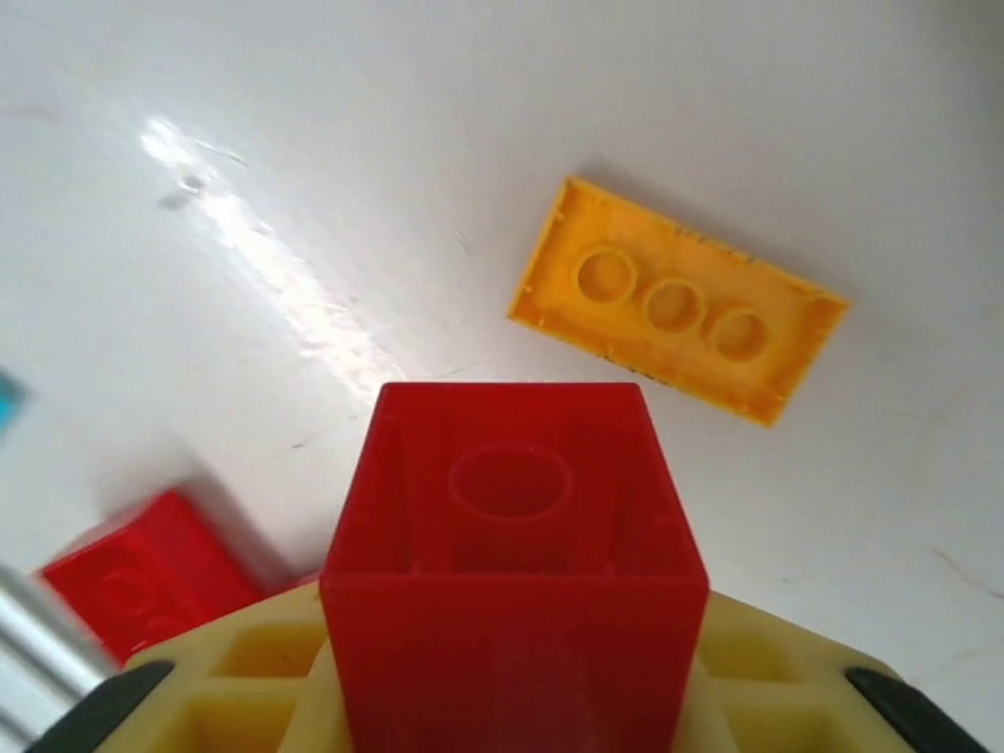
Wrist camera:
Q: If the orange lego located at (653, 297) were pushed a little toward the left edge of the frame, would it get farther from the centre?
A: no
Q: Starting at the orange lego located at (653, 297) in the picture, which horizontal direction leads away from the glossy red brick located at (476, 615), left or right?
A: right
